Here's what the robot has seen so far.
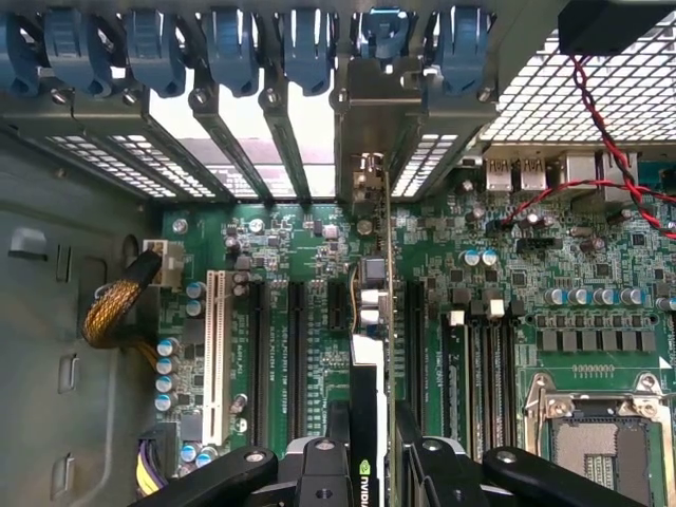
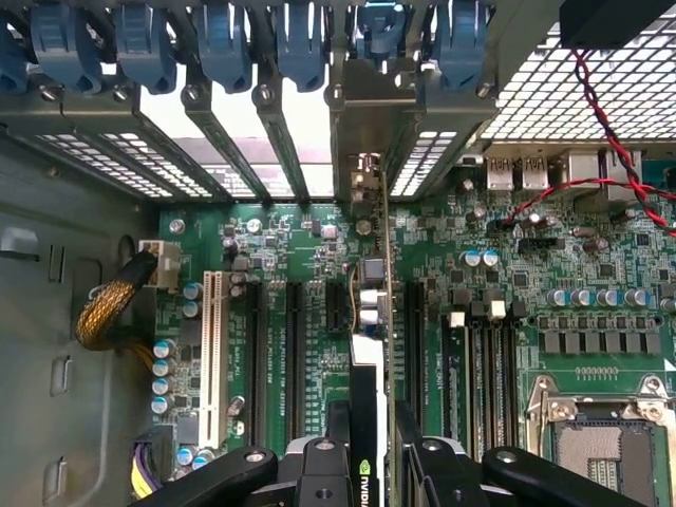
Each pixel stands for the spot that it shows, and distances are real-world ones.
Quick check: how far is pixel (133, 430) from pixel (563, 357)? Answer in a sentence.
The distance of pixel (133, 430) from pixel (563, 357) is about 0.223 metres.
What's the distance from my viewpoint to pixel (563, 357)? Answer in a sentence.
Along the camera's viewing axis, pixel (563, 357) is 0.215 metres out.
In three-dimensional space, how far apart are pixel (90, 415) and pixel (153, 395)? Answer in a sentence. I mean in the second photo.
Pixel (90, 415) and pixel (153, 395) are 0.044 metres apart.
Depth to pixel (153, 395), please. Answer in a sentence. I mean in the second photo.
Pixel (153, 395) appears at a camera distance of 0.218 metres.
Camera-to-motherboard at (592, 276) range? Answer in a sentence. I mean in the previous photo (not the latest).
The distance from the camera to the motherboard at (592, 276) is 0.223 metres.
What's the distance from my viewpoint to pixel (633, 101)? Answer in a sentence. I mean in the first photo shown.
The range from the camera to pixel (633, 101) is 0.154 metres.
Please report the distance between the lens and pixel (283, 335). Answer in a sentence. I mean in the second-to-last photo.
Looking through the camera, pixel (283, 335) is about 0.221 metres away.
